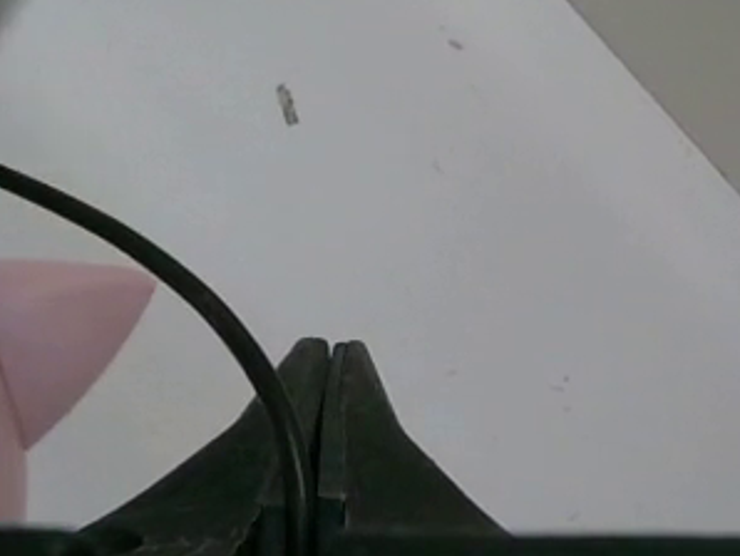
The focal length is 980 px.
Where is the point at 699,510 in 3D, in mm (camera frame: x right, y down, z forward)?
(221, 155, 660)

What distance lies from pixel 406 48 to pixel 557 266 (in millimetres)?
194

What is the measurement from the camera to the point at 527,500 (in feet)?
1.968

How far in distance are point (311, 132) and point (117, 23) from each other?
0.140 metres

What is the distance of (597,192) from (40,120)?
40.7 cm

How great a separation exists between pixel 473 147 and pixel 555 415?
0.652 ft

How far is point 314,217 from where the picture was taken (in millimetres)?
613

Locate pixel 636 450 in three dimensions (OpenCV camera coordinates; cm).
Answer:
(17.8, 11.5, 65.6)

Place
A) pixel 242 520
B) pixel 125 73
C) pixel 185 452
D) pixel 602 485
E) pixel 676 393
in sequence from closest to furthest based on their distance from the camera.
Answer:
pixel 242 520 → pixel 185 452 → pixel 125 73 → pixel 602 485 → pixel 676 393

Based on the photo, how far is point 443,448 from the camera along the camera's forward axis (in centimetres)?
58.7

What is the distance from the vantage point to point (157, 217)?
1.846 ft

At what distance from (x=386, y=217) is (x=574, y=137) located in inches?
7.92

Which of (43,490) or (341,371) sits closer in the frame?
(341,371)

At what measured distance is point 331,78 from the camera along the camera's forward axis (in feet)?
2.183

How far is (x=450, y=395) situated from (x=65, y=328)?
39.3 centimetres

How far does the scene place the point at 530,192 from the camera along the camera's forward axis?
70.8 cm

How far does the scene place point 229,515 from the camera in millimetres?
83

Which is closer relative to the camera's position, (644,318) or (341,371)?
(341,371)

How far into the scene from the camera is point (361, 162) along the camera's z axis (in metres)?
0.648

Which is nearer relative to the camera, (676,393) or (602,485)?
(602,485)

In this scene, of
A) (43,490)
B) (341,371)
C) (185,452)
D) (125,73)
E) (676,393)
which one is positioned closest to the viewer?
(341,371)

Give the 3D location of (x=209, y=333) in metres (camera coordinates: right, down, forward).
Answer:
(-0.090, 0.031, 0.547)

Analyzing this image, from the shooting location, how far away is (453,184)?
2.223 feet
